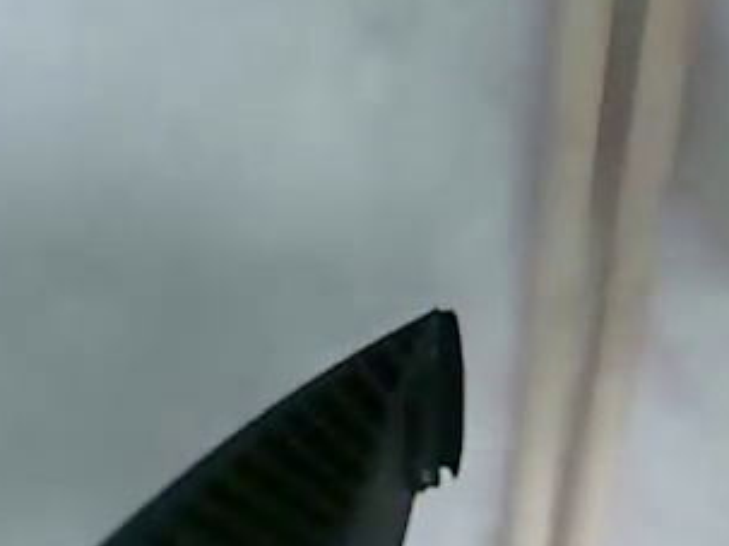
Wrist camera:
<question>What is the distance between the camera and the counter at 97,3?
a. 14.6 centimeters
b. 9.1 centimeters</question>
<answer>a</answer>
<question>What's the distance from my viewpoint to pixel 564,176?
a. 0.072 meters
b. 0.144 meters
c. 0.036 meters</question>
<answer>b</answer>
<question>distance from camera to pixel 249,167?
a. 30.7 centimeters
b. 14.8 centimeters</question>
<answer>b</answer>
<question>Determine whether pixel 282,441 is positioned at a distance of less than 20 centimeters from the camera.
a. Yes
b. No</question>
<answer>a</answer>
